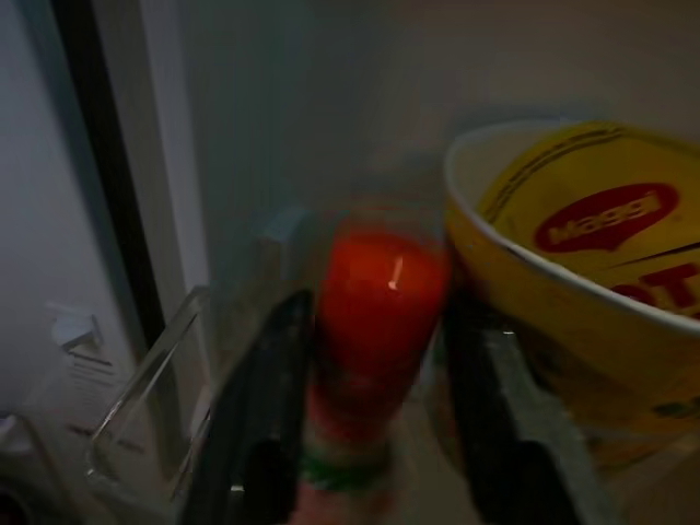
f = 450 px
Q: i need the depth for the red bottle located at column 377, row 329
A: 0.083 meters
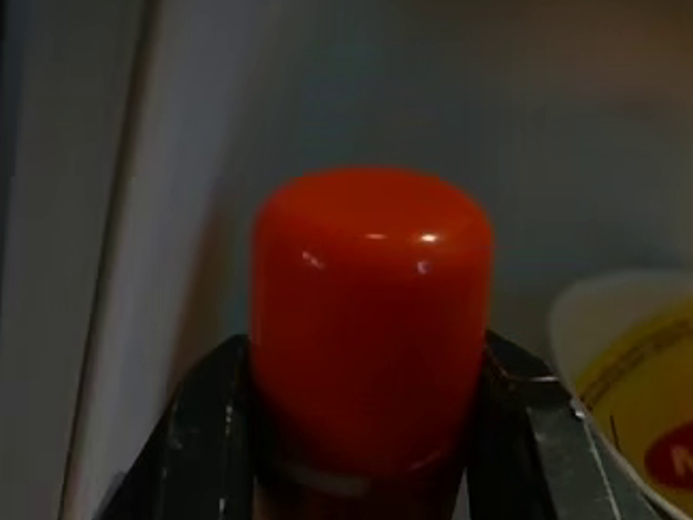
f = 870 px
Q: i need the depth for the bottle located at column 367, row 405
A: 0.082 meters
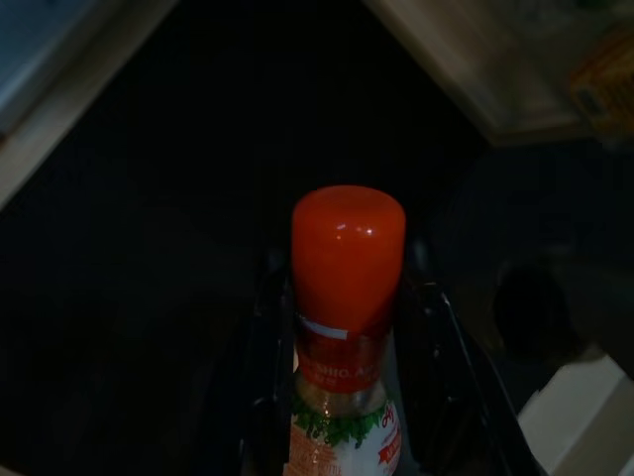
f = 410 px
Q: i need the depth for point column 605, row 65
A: 0.341 meters
